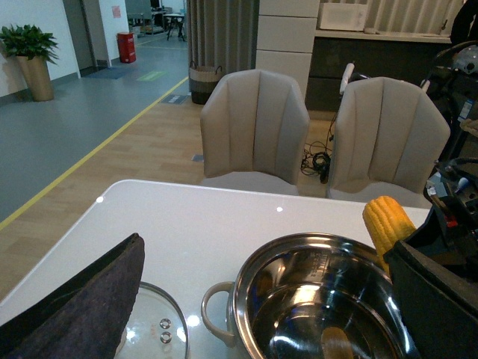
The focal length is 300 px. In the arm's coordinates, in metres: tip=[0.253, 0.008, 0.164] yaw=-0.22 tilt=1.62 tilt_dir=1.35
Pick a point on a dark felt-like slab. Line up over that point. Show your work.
Dark felt-like slab: pixel (81, 304)
Going straight down, the gripper lands: below the image
Gap right in the image ≈ -0.045 m
Gap up in the image ≈ -0.033 m (measured parallel to the ground, though from here the point appears above the landing spot)
Image right, in the arm's axes = (cos(yaw), sin(yaw)) = (cos(-0.22), sin(-0.22)) = (0.976, -0.218)
Image up, in the arm's axes = (-sin(yaw), cos(yaw)) = (0.218, 0.976)
Move = gap right × image right + gap up × image up = -0.045 × (0.976, -0.218) + (-0.033) × (0.218, 0.976) = (-0.051, -0.022) m
Target = tip + move = (0.253, 0.008) + (-0.051, -0.022) = (0.202, -0.014) m
Distance to move = √((-0.051)² + (-0.022)²) = 0.056 m
Lined up to begin with (within 0.02 m)? 0.056 ≥ 0.02, so no
